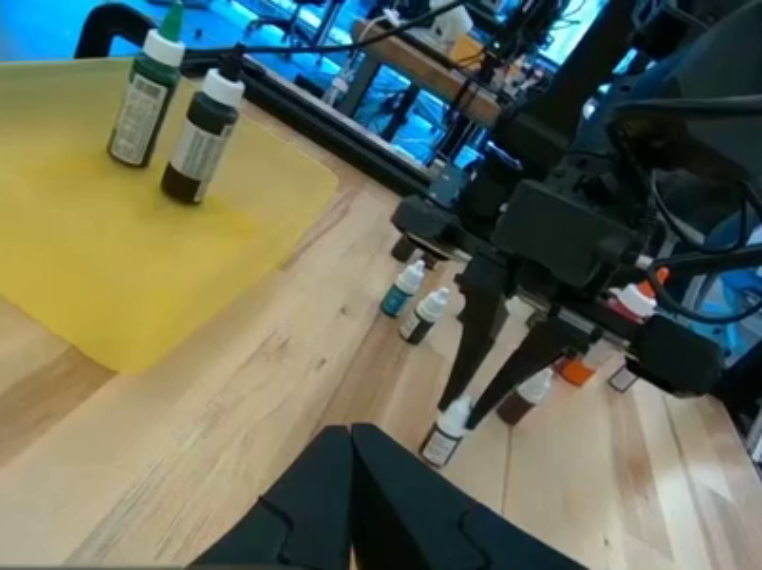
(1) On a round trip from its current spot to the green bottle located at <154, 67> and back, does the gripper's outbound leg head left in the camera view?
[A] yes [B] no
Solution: [A] yes
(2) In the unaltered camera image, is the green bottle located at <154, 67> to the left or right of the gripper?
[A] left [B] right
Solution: [A] left
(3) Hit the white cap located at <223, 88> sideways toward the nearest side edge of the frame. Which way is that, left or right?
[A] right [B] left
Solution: [B] left
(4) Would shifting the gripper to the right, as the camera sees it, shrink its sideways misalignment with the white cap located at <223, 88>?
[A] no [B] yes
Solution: [A] no
